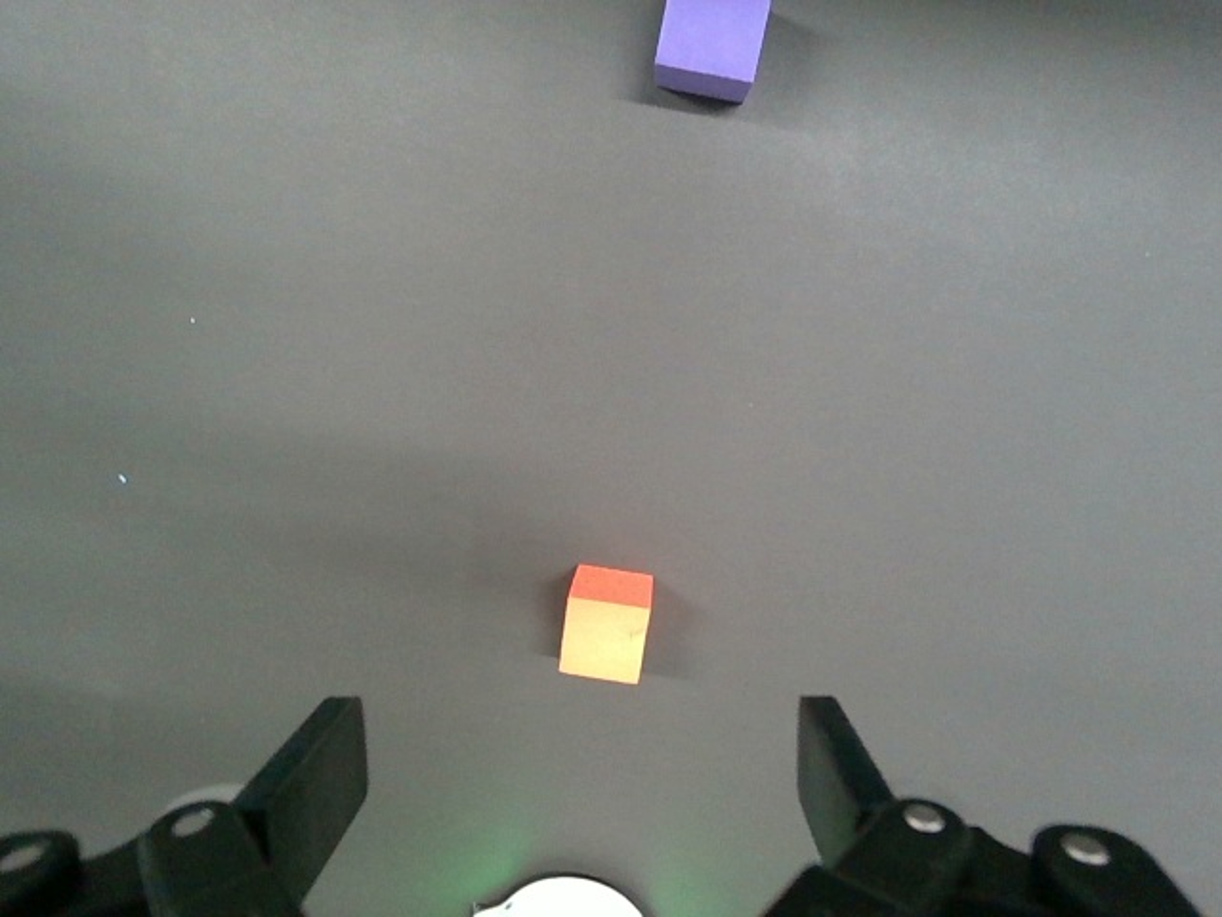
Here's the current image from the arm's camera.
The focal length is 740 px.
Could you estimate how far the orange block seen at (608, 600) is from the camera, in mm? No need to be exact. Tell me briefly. Looking through the camera, the orange block seen at (608, 600) is about 533 millimeters away.
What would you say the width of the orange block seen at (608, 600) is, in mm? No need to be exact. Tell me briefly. Edge to edge, the orange block seen at (608, 600) spans 59 millimeters.
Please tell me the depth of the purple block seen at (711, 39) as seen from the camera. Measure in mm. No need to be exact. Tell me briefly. From the lens, the purple block seen at (711, 39) is about 434 millimeters away.
